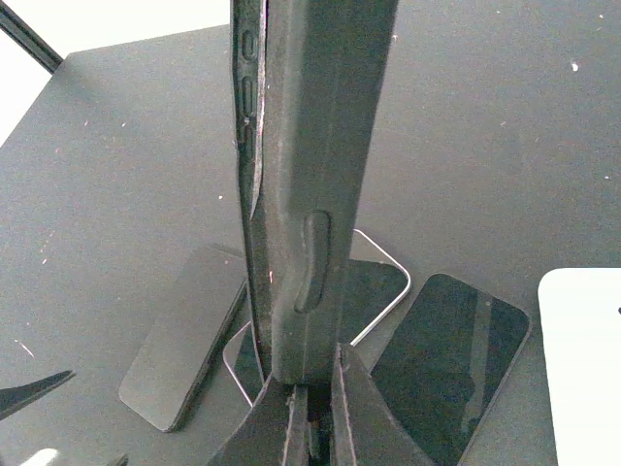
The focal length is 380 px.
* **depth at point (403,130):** 13.5 in.
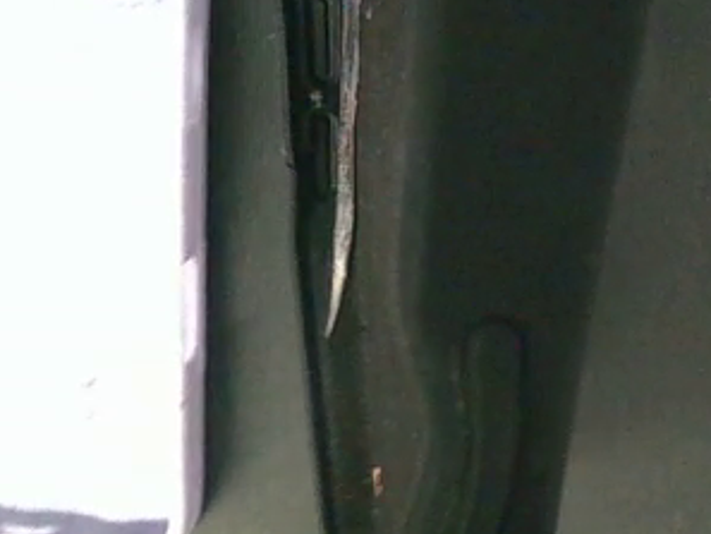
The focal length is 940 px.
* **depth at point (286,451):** 7.4 in.
